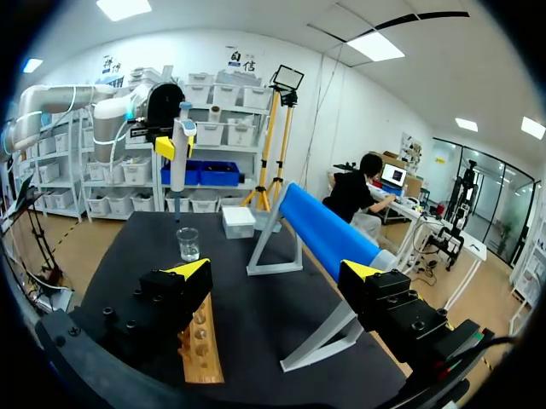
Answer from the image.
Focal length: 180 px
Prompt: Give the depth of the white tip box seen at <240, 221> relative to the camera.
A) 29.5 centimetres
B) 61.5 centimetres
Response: B)

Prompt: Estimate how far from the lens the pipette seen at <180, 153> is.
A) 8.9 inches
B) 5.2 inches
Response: A)

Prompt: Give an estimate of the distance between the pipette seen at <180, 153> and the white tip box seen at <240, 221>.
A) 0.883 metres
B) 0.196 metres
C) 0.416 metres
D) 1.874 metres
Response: C)

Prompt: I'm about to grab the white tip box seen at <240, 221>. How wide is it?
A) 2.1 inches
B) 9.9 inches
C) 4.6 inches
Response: C)

